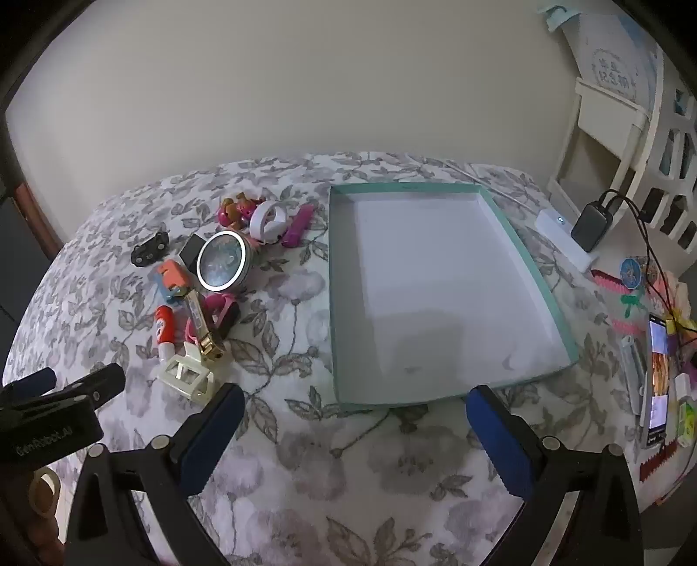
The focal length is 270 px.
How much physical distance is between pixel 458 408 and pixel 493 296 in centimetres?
13.2

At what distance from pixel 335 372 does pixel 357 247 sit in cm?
15.7

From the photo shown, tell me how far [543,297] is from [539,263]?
3.21 inches

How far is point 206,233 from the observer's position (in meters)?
0.357

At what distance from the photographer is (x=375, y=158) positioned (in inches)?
18.08

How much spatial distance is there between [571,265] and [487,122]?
1.105 ft

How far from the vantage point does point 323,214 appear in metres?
0.358

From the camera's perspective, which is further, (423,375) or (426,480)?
(423,375)

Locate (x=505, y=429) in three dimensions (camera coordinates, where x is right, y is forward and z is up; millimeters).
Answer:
(50, 71, -40)

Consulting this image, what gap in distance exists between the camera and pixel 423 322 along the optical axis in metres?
0.251

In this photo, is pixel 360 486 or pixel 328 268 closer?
pixel 360 486

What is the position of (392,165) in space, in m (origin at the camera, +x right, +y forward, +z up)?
(0.073, 0.442, 0.261)

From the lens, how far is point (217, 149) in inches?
19.46

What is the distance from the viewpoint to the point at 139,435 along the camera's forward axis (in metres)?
0.186

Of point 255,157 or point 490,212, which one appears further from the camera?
point 255,157

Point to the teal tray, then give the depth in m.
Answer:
(333,305), 0.267 m

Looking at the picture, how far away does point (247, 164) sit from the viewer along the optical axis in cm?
48.7

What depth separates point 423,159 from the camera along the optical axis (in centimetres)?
45.9
